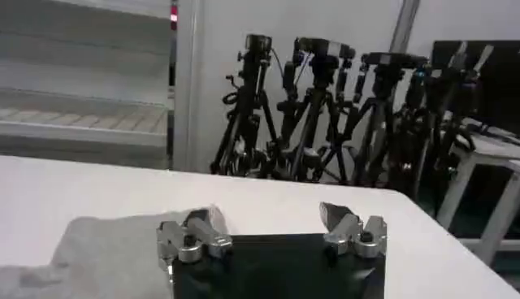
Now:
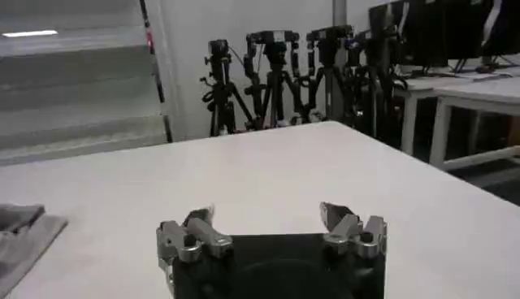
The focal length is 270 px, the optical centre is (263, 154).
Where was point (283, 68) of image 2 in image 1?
[328, 88]
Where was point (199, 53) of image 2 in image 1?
[232, 44]
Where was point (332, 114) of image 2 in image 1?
[371, 156]
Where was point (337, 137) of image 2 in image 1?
[419, 236]
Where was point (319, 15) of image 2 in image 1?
[378, 36]
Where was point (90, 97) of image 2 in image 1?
[91, 65]
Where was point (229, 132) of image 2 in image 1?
[246, 149]
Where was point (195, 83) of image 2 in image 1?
[218, 77]
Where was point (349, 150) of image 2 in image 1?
[455, 284]
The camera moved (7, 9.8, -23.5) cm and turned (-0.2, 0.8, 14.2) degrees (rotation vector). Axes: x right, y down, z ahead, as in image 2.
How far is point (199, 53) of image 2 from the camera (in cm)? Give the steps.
In image 1: (232, 44)
Lens distortion: small
With the camera's turn undone = (232, 44) rotated by (0.2, -0.8, -14.2) degrees = (202, 54)
Disparity in x = 202 - 199 = 3 px, too small to triangulate
Estimated depth ≈ 151.8 cm
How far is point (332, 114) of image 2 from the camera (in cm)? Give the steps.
In image 1: (371, 156)
Lens distortion: small
With the camera's turn undone = (371, 156) rotated by (0.2, -0.8, -14.2) degrees = (364, 129)
Disparity in x = 364 - 332 = 32 px
Pixels from centre = 364 - 263 = 101 px
Depth = (focal length · move right - pixels from centre · move ahead) / disparity = (270 · 7 - 101 · (-23.5)) / 32 = (1890 - (-2373.5)) / 32 = 4263.5 / 32 = 133.2 cm
